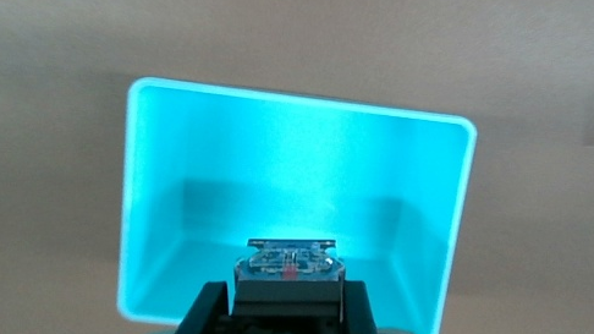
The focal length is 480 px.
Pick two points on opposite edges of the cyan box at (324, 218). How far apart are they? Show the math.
Physical size ≈ 14.5 cm
Endpoints: (123, 196), (456, 233)
Apparent size = √((456 − 123)² + (233 − 196)²) = 335 px
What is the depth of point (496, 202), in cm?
28.0
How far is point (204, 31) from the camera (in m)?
0.259
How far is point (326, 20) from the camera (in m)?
0.259
